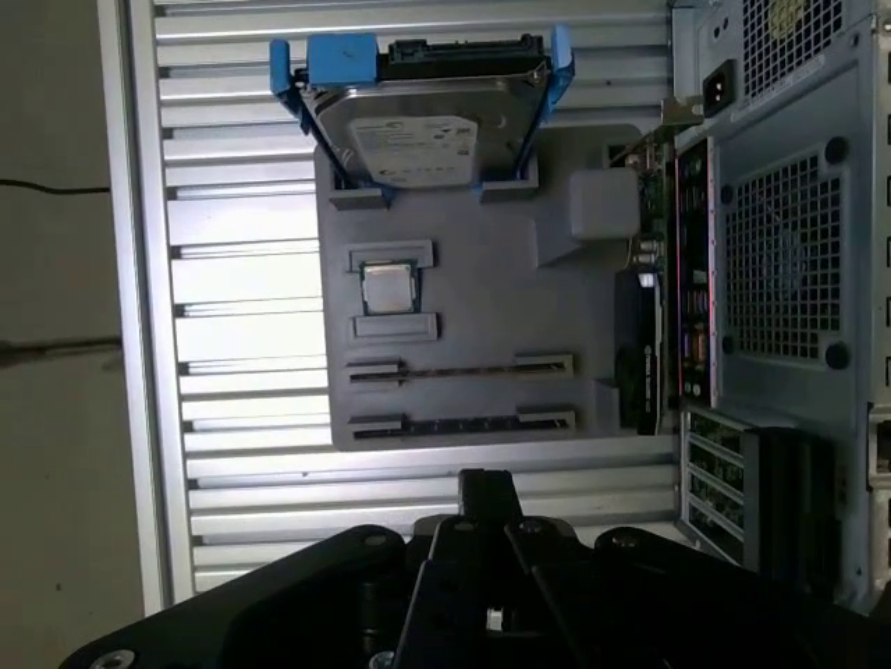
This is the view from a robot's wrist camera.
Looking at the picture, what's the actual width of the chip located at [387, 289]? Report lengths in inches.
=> 1.4
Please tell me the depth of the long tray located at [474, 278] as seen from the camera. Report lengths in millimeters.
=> 362
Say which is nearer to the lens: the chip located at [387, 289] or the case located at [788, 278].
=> case
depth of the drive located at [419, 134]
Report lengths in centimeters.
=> 26.0
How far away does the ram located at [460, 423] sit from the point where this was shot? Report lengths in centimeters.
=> 36.6
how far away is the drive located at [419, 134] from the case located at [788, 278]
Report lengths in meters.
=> 0.183
